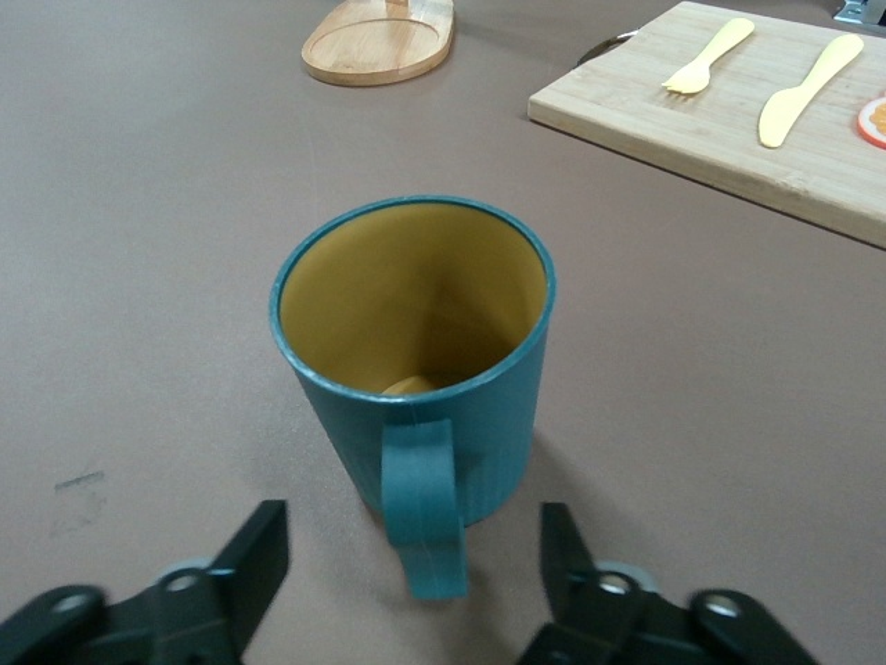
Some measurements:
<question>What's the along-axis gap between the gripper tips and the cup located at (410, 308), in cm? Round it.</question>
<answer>6 centimetres</answer>
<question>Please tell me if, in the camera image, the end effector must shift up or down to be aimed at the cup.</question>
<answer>Up</answer>
